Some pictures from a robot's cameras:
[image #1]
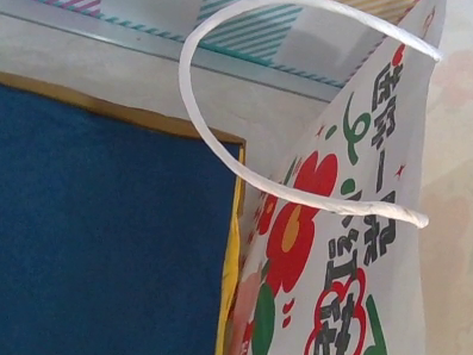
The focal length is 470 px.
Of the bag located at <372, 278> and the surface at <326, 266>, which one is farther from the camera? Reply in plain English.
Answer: The surface at <326, 266> is the farther one.
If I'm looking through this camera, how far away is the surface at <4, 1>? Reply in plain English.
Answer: It's 44.6 centimetres away.
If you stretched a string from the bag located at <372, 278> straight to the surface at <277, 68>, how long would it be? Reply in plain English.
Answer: About 38.6 centimetres, straight-line.
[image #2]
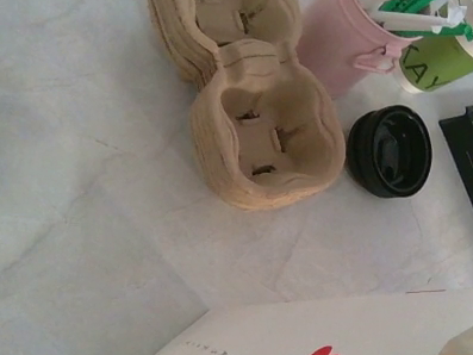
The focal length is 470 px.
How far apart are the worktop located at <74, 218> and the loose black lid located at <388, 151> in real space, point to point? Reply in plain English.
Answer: Estimated: 30.0 centimetres.
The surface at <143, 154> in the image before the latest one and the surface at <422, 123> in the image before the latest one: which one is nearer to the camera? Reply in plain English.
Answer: The surface at <422, 123> in the image before the latest one is closer.
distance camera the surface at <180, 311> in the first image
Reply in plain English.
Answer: The surface at <180, 311> in the first image sits about 33.2 centimetres away.
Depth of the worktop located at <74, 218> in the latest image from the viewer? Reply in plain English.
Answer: Estimated at 35.0 centimetres.
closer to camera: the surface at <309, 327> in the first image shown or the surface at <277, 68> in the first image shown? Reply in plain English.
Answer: The surface at <309, 327> in the first image shown is the nearer one.
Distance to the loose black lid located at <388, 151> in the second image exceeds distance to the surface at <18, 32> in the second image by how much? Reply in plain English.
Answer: Depth difference is 8.7 centimetres.
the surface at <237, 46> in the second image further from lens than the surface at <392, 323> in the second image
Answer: Yes.
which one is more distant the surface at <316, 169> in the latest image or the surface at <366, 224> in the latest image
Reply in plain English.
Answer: My answer is the surface at <366, 224> in the latest image.
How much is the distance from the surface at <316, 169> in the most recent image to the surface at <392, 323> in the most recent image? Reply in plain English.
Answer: Around 21.3 centimetres, point to point.
